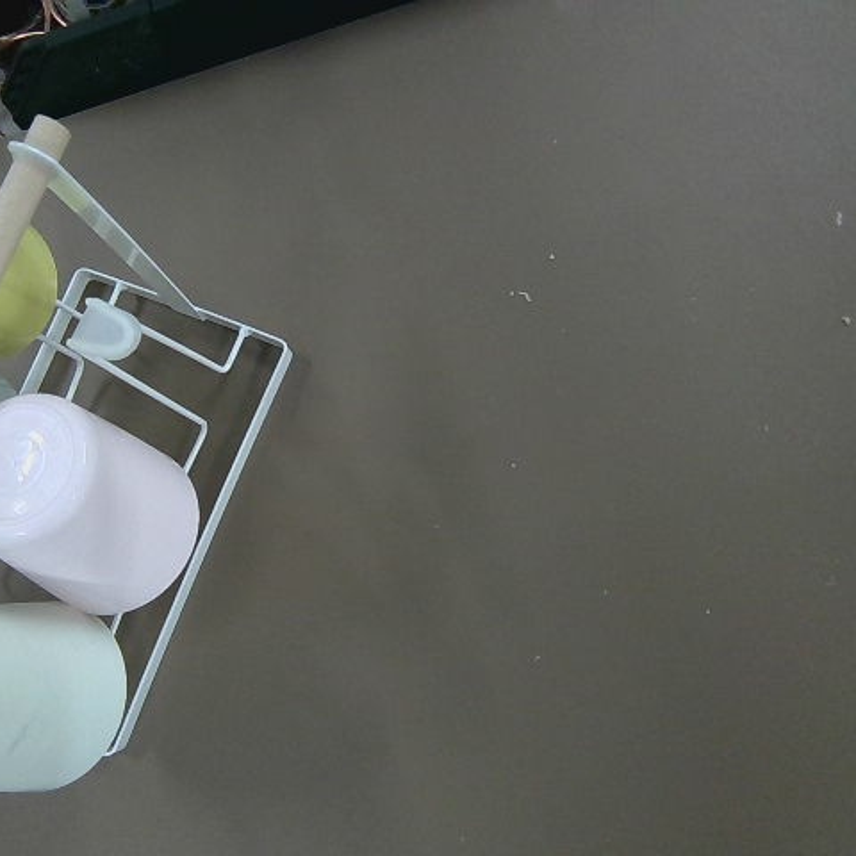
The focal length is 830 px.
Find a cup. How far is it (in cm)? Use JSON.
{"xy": [54, 489], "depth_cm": 28.4}
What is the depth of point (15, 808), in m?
0.42
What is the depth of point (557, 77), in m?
0.46
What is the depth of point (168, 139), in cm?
49.1
